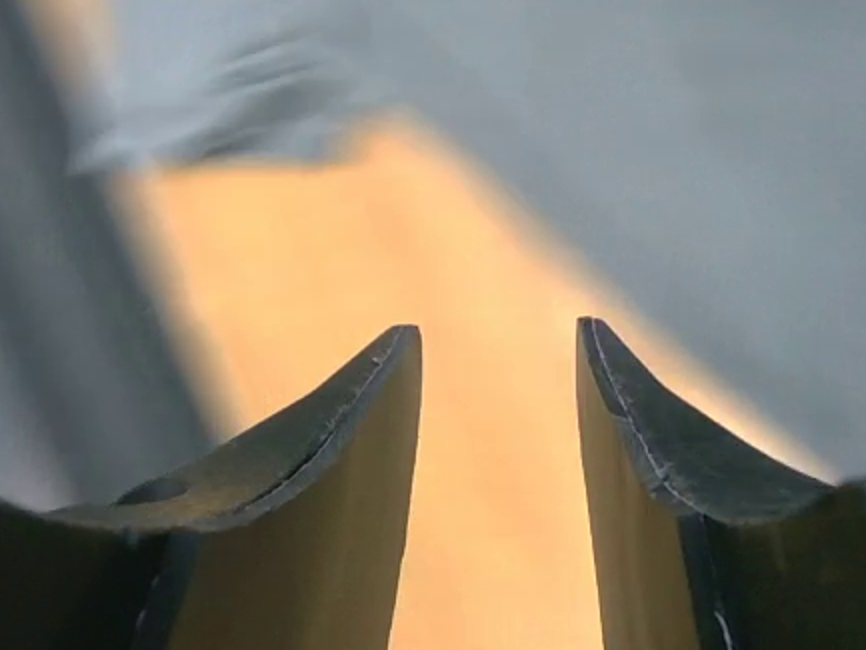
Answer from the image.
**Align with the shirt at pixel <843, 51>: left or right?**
Right

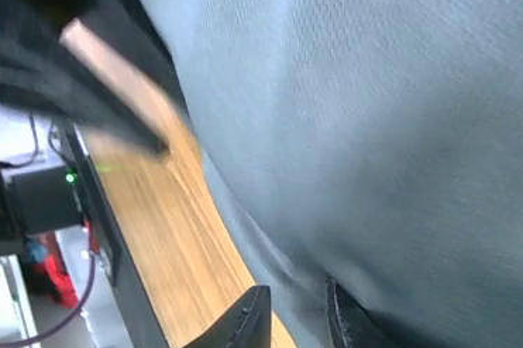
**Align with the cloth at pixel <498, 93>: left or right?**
Right

